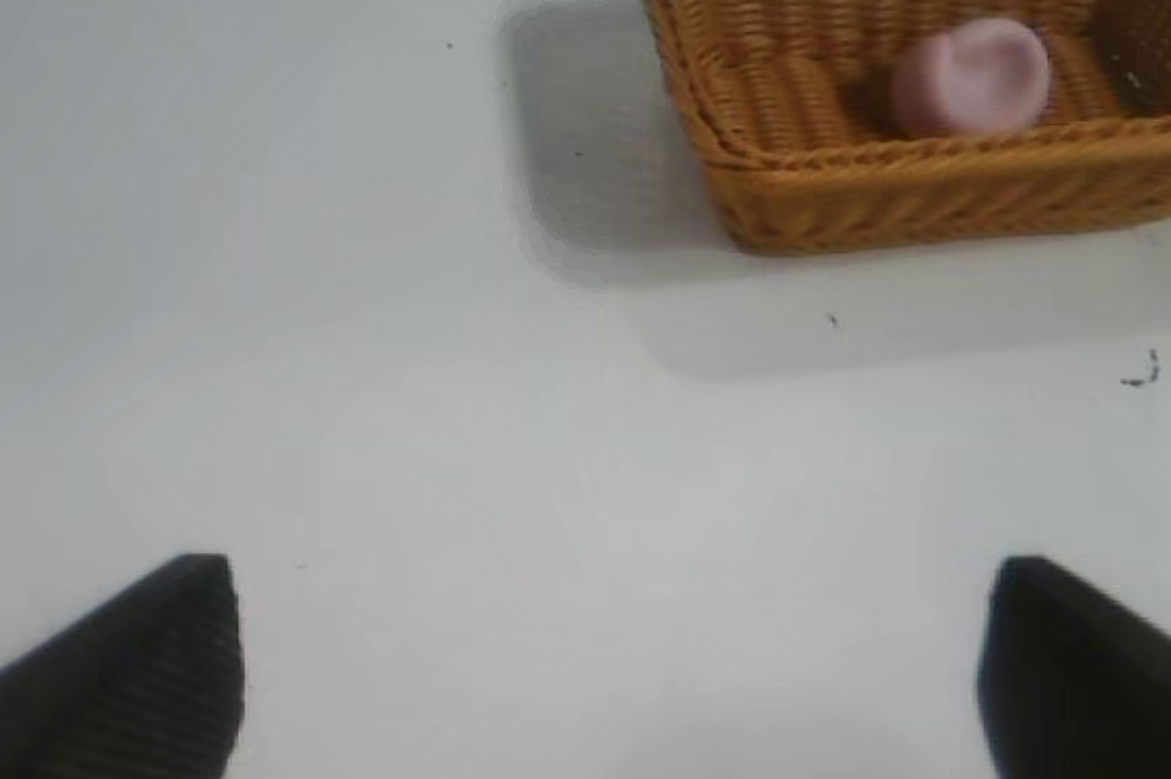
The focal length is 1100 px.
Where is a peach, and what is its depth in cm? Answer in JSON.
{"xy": [969, 75], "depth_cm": 44.7}
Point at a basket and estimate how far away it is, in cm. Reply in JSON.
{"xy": [780, 158], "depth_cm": 36.6}
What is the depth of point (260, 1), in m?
0.524
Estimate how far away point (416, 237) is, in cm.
44.4
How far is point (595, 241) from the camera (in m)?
0.444
